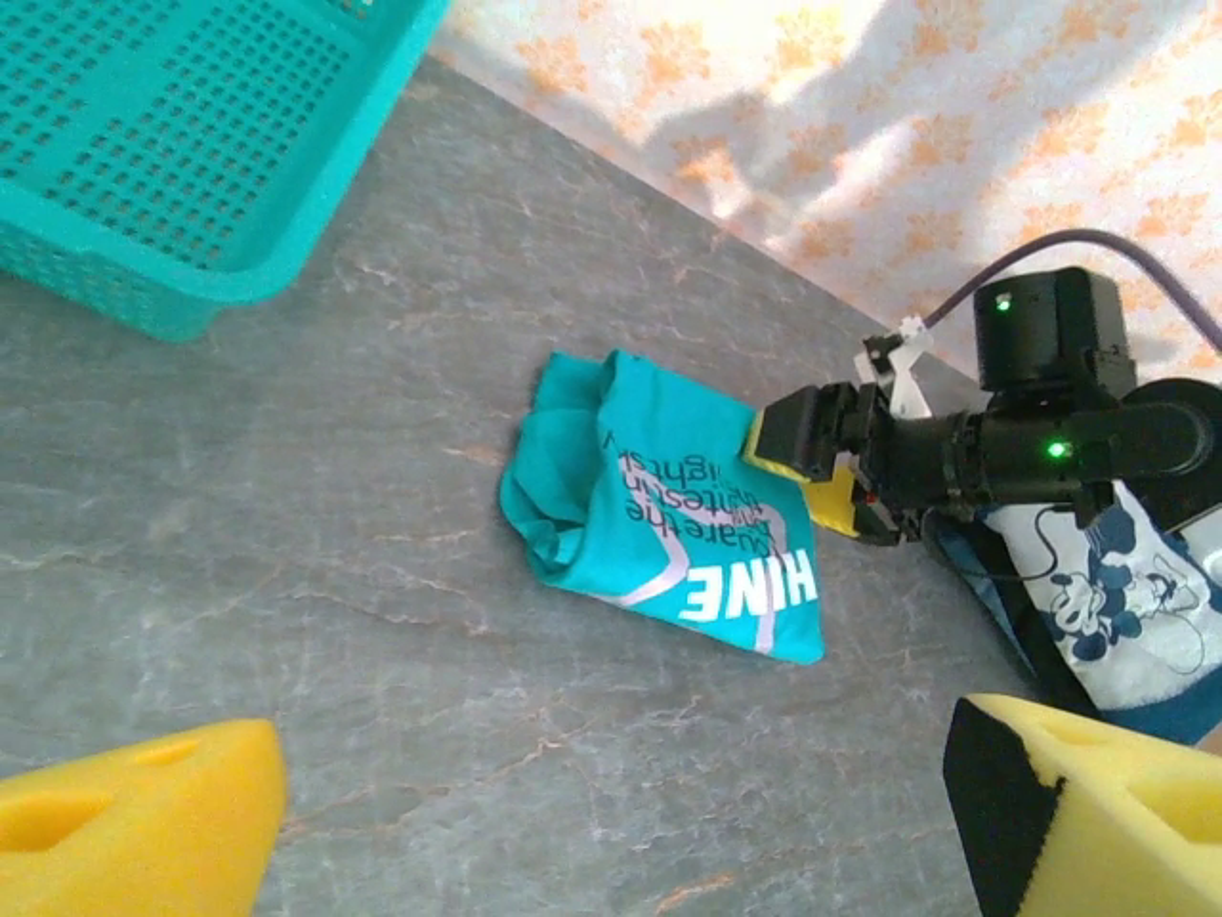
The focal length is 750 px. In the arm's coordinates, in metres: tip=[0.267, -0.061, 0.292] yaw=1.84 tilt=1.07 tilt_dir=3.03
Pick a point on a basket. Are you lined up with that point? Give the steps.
Basket: pixel (134, 268)
Where the gripper would land, going straight down: (229, 830)
Error right in the picture ≈ -0.088 m
Error up in the picture ≈ 0.175 m
Picture right, in the arm's axes = (cos(yaw), sin(yaw)) = (cos(1.84), sin(1.84)) = (-0.266, 0.964)
Picture up, in the arm's axes = (-sin(yaw), cos(yaw)) = (-0.964, -0.266)
Move = error right · picture right + error up · picture up = -0.088 · (-0.266, 0.964) + 0.175 · (-0.964, -0.266) = (-0.145, -0.131) m
Target = tip + move = (0.267, -0.061) + (-0.145, -0.131) = (0.122, -0.192) m
Length of the move = √((-0.145)² + (-0.131)²) = 0.195 m
Lined up (within 0.02 m)? 0.195 ≥ 0.02, so no
